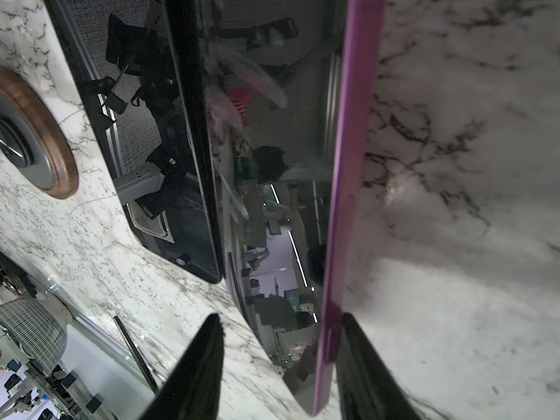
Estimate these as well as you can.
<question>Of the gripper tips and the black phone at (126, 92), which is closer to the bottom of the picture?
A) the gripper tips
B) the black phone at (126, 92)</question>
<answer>A)</answer>
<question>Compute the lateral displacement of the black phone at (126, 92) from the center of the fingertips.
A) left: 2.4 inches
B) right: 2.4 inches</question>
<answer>A)</answer>
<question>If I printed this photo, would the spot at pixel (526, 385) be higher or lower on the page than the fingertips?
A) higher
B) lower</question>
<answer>B)</answer>
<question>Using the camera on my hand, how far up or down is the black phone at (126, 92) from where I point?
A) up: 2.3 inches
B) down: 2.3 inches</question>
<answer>A)</answer>
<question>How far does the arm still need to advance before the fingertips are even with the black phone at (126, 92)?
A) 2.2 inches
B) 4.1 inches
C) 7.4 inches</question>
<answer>A)</answer>
